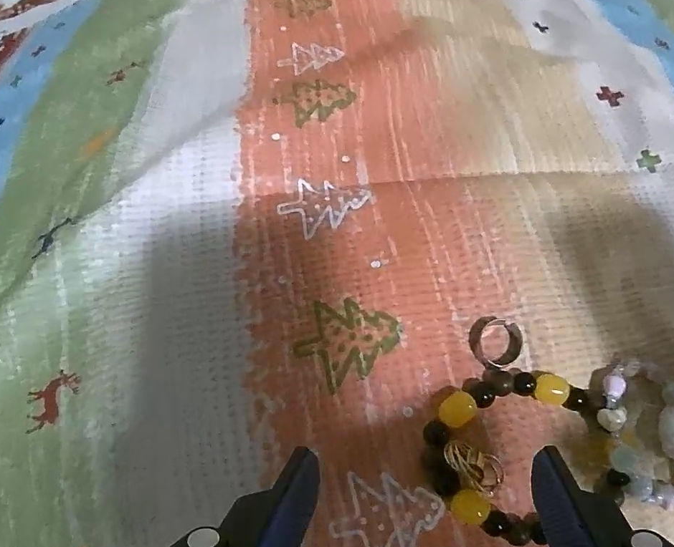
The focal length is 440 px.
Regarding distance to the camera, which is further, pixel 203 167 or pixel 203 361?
pixel 203 167

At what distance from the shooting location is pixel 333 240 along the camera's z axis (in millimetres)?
193

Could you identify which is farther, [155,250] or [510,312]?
[155,250]

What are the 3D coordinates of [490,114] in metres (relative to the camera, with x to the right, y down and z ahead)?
(0.082, -0.094, 0.229)

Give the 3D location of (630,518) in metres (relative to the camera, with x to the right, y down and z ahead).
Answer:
(0.113, 0.094, 0.125)

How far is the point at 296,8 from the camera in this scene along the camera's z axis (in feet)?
0.97

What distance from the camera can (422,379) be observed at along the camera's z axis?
0.528 feet

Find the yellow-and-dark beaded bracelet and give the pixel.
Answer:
(464, 410)

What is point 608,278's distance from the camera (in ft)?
0.58

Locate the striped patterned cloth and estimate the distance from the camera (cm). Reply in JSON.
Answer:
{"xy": [129, 198], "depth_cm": 19.8}

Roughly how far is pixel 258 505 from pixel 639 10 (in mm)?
540

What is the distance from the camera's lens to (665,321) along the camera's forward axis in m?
0.17

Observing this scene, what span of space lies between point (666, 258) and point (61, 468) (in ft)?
1.01

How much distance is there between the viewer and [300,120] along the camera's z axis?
22.1 cm

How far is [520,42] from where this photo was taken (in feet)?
0.92

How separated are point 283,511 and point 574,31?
1.269 ft

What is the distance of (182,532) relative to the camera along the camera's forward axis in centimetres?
13.7

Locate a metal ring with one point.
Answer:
(494, 342)

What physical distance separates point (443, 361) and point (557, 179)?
0.12m

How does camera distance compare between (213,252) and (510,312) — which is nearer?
(510,312)
